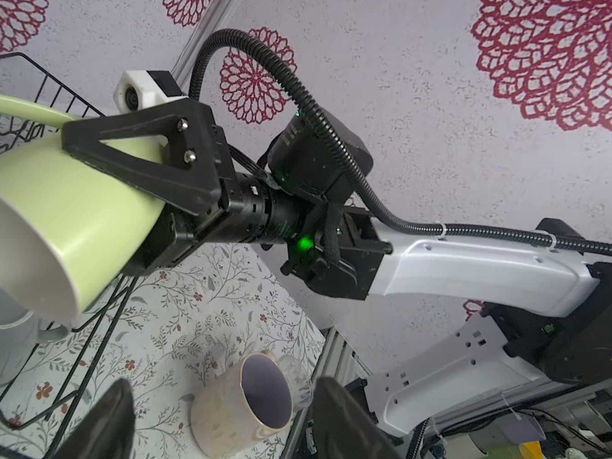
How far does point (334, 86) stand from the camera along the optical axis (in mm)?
726

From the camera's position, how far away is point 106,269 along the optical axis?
0.449ft

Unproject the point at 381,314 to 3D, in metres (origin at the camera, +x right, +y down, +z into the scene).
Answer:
(0.169, 0.190, 0.822)

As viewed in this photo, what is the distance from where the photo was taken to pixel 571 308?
1.144 ft

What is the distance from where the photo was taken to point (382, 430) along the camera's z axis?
1.536 ft

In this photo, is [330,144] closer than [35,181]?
No

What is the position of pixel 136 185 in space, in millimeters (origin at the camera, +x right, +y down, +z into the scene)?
(-87, -21, 145)

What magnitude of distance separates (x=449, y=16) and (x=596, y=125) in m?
0.294

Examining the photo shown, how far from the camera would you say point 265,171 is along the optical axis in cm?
25.0

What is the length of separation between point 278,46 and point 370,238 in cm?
60.9

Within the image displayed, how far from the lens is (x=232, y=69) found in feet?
2.521

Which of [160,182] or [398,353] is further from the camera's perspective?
[398,353]

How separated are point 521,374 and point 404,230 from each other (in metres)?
0.211

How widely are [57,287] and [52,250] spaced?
0.022 metres

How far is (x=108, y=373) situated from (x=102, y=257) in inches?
12.27

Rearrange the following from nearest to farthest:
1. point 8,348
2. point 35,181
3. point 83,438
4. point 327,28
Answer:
1. point 83,438
2. point 35,181
3. point 8,348
4. point 327,28

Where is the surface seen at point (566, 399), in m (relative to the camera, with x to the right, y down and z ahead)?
(0.498, 0.313, 0.782)

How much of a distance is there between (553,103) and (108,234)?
0.754 m

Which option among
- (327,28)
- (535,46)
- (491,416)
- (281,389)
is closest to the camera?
(281,389)

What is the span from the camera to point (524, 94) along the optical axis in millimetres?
658

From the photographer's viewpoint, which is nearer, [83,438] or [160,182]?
[83,438]

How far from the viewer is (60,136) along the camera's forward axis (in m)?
0.134

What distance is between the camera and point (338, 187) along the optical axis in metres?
0.256
